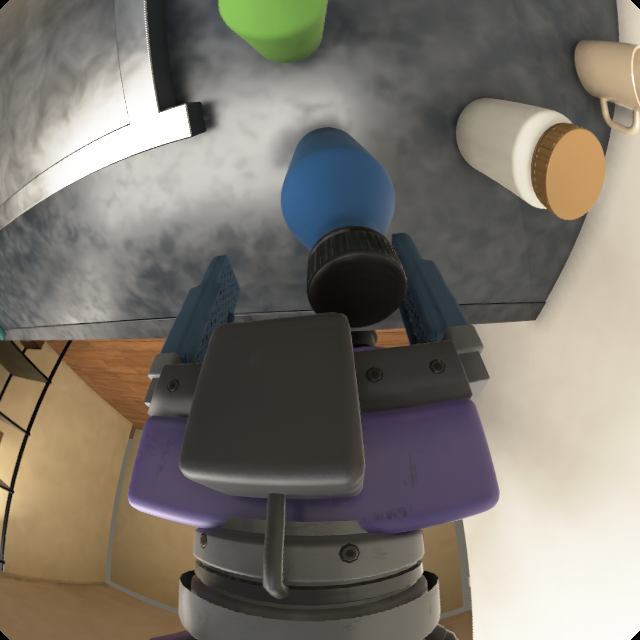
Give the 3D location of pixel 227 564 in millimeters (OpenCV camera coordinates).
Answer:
(-18, 48, 35)

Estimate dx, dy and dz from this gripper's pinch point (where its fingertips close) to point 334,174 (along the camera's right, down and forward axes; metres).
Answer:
(0.012, -0.033, -0.043)

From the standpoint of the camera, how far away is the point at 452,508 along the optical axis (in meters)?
0.042

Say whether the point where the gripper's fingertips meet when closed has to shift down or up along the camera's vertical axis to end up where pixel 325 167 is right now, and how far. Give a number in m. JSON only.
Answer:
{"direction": "up", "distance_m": 0.039}

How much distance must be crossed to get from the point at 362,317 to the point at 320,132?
0.579 ft

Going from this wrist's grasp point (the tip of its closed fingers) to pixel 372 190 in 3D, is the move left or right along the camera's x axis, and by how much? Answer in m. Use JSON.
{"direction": "right", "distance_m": 0.030}

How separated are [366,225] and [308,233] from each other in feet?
0.092

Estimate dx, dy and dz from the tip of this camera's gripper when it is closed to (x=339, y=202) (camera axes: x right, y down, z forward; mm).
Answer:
(14, -15, -51)

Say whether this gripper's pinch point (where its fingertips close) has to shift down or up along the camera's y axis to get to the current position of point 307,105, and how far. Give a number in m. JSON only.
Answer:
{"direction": "up", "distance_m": 0.171}

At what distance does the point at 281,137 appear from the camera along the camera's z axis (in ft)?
0.733

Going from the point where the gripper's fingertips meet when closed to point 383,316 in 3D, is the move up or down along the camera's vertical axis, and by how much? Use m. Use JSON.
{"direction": "down", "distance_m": 0.033}

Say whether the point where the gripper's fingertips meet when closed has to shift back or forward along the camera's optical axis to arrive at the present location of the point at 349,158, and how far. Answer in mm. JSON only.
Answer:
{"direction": "back", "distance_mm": 38}

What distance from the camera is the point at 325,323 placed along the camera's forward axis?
0.055 m

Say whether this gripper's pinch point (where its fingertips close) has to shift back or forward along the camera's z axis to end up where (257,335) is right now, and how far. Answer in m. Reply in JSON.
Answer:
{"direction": "back", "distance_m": 0.100}

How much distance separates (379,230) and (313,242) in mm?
28

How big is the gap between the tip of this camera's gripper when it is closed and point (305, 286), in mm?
211

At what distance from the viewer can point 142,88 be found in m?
0.137

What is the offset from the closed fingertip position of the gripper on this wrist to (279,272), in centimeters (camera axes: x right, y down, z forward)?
(-4.8, -2.8, 19.2)

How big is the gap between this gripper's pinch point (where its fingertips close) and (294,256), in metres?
0.182

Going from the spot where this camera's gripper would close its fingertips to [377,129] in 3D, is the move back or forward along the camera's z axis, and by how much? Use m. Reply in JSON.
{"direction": "forward", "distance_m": 0.063}
